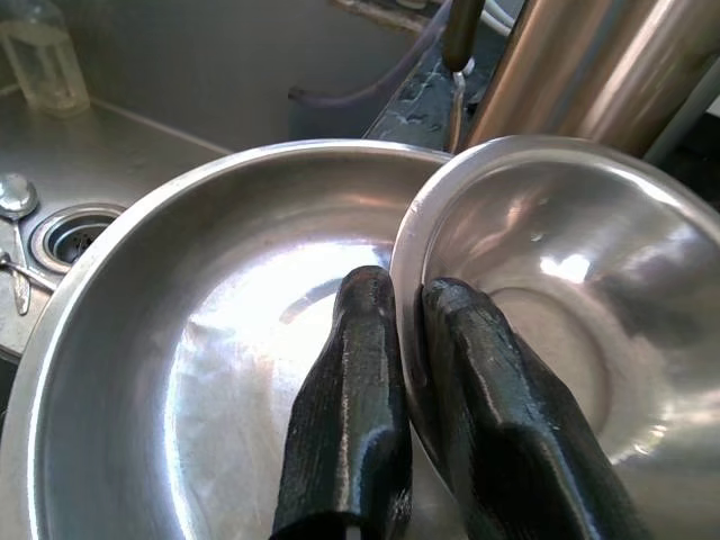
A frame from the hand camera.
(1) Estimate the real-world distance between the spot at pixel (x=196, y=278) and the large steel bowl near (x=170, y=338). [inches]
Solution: The distance is about 0.8 in.
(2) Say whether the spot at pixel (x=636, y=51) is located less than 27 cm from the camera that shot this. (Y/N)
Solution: Y
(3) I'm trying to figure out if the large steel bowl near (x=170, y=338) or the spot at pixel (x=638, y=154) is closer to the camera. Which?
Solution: The large steel bowl near (x=170, y=338) is closer.
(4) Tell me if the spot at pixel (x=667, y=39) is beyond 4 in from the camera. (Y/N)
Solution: Y
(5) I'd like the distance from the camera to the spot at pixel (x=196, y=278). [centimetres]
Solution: Close to 14.3 cm.
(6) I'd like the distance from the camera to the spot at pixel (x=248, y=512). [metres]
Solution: The camera is 0.112 m from the spot at pixel (x=248, y=512).
